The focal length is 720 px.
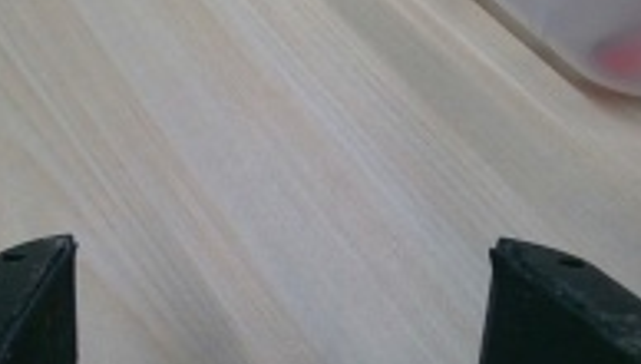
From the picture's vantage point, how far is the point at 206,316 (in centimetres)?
14.5

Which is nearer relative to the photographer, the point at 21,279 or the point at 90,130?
the point at 21,279

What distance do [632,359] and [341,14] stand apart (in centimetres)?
13.9

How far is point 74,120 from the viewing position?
0.570ft

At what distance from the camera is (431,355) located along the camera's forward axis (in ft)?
0.47

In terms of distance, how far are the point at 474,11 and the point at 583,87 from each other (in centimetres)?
3.4

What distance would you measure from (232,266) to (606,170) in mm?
84

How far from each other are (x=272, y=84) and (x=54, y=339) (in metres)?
0.11

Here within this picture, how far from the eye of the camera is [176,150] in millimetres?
169

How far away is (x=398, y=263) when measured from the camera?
0.15 metres

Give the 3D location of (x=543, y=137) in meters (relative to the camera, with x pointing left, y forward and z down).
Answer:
(-0.050, 0.173, -0.010)

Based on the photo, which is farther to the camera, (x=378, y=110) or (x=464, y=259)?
(x=378, y=110)

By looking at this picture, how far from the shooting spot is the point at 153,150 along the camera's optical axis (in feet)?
0.56

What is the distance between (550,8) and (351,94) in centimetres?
4.6

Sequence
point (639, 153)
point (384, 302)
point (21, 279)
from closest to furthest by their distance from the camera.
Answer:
1. point (21, 279)
2. point (384, 302)
3. point (639, 153)

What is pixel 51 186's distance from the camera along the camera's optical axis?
0.16 meters

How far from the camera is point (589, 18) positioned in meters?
0.16

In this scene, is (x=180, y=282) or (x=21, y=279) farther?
(x=180, y=282)

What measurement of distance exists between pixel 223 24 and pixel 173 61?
0.058 feet

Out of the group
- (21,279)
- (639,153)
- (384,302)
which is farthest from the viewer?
(639,153)

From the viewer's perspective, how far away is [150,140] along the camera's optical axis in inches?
6.72

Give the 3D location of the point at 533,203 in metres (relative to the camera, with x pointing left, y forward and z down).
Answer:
(-0.045, 0.163, 0.005)

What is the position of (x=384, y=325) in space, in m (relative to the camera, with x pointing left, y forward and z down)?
(-0.012, 0.146, 0.029)
